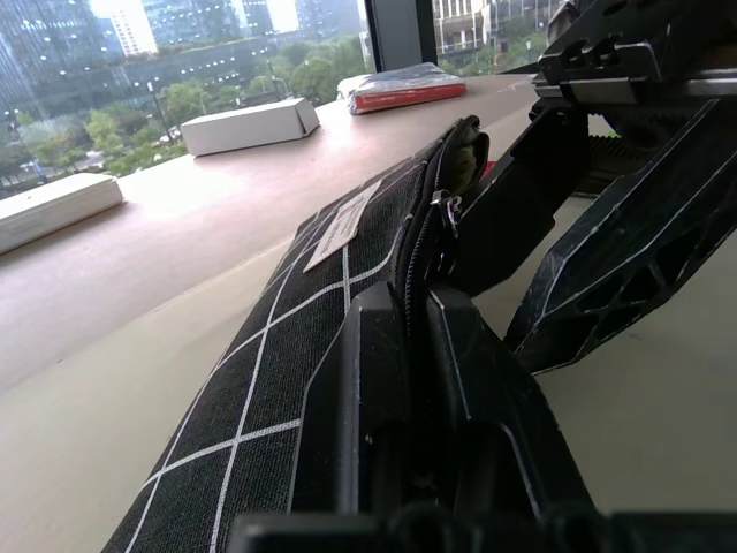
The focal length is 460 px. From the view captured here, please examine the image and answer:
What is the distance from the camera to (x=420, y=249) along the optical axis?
0.113 meters

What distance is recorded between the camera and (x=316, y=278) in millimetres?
144

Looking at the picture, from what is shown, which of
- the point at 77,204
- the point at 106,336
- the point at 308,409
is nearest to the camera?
the point at 308,409

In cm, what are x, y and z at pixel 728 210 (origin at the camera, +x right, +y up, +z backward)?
(7.7, 1.4, -9.6)

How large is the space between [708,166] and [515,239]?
0.199 ft

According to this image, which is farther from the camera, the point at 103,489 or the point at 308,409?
the point at 103,489

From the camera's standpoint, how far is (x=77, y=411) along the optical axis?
6.92 inches

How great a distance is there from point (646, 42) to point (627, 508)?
0.359 ft

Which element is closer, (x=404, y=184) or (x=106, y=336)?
(x=404, y=184)

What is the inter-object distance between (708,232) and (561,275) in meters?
0.033

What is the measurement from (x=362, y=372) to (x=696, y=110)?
104 millimetres

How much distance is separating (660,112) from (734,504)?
9.6cm

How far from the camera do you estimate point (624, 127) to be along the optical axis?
0.136m

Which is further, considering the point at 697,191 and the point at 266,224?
the point at 266,224

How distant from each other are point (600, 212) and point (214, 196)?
0.348 meters

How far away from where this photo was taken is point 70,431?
0.547ft

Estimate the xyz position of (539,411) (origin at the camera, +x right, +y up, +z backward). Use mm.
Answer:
(25, -19, -65)

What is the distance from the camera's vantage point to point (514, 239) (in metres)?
0.149

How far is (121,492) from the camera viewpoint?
136 millimetres

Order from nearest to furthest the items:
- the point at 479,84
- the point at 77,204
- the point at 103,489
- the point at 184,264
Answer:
the point at 103,489 → the point at 184,264 → the point at 77,204 → the point at 479,84

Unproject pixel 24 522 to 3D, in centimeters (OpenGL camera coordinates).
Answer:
(-9.9, -7.1, -13.3)

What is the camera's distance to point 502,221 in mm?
146

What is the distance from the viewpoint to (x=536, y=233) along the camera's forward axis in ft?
0.501
